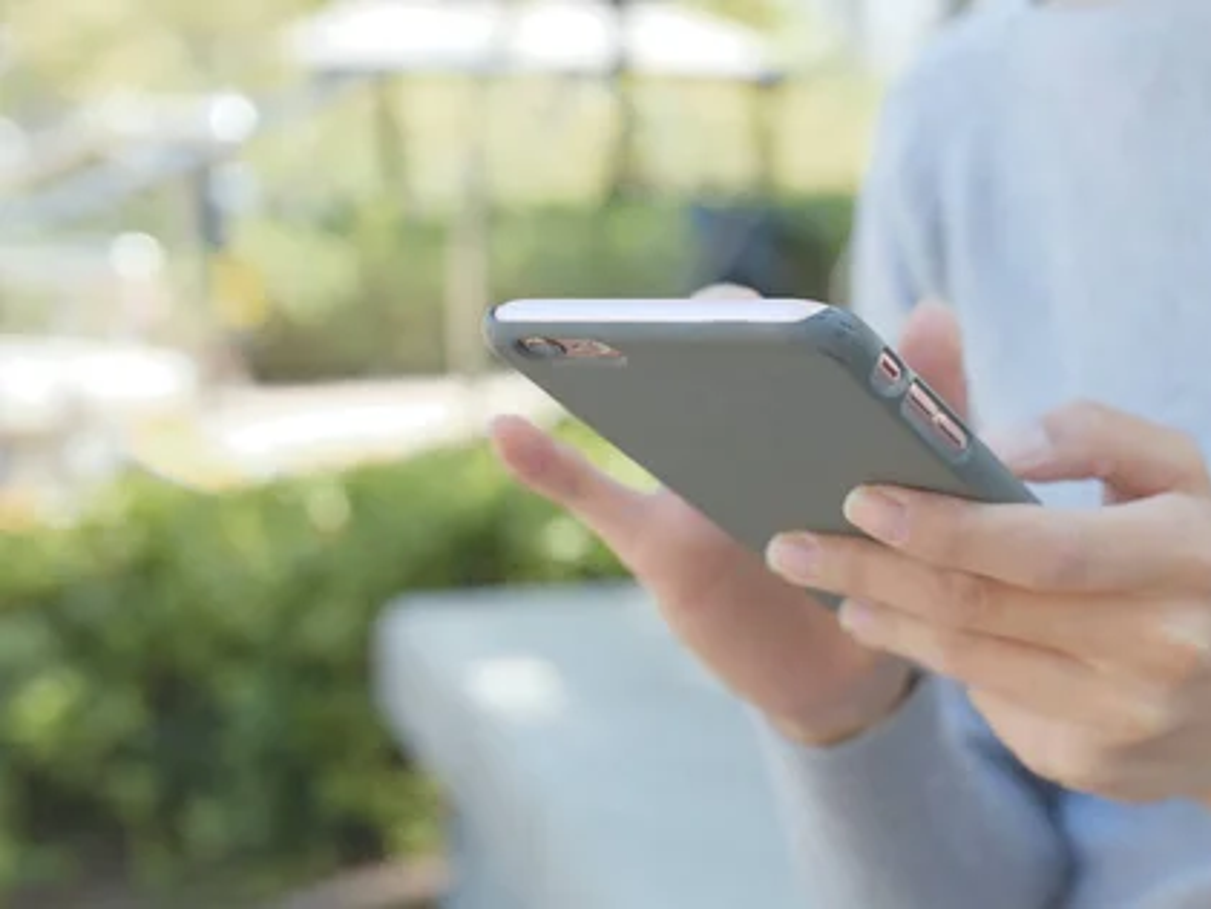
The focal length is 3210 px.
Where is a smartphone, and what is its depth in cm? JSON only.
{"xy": [752, 404], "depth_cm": 66.2}
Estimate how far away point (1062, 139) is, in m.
0.926
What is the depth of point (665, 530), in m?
0.793
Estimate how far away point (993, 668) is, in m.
0.673
